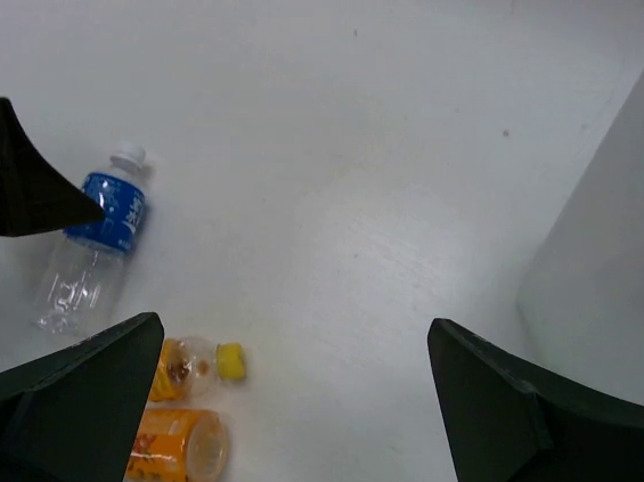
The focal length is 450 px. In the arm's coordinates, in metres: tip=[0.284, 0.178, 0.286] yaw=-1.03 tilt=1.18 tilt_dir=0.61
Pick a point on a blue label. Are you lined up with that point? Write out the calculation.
Blue label: pixel (121, 198)
Going straight down, the gripper lands at: (361, 380)
Error right in the picture: about -0.232 m
Error up in the picture: about 0.177 m
Picture right, in the arm's axes = (cos(yaw), sin(yaw)) = (cos(-1.03), sin(-1.03)) = (0.515, -0.857)
Picture up, in the arm's axes = (-sin(yaw), cos(yaw)) = (0.857, 0.515)
Move = error right * picture right + error up * picture up = -0.232 * (0.515, -0.857) + 0.177 * (0.857, 0.515) = (0.032, 0.290) m
New position = tip + move = (0.284, 0.178) + (0.032, 0.290) = (0.316, 0.468) m
Distance to move = sqrt(0.032^2 + 0.290^2) = 0.292 m
Lined up (within 0.02 m)? 0.292 >= 0.02, so no
